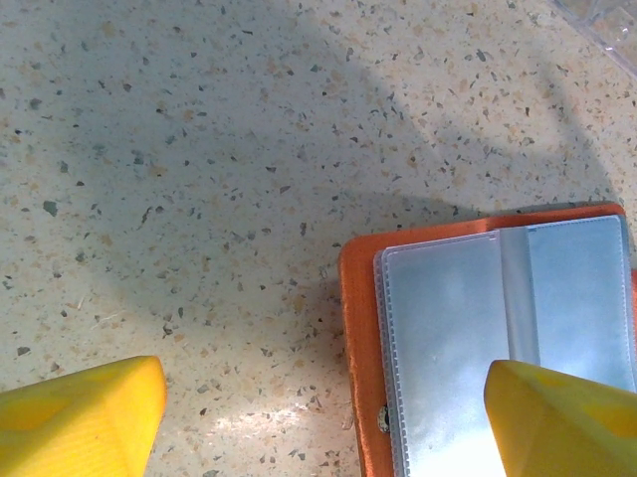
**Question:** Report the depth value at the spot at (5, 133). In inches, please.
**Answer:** Approximately 4.1 inches.

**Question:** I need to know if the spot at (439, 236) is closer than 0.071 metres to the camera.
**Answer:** no

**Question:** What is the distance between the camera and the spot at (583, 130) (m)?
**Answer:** 0.163 metres or so.

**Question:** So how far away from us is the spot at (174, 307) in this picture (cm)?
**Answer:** Roughly 11.7 centimetres.

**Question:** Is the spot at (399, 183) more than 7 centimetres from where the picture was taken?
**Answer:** yes

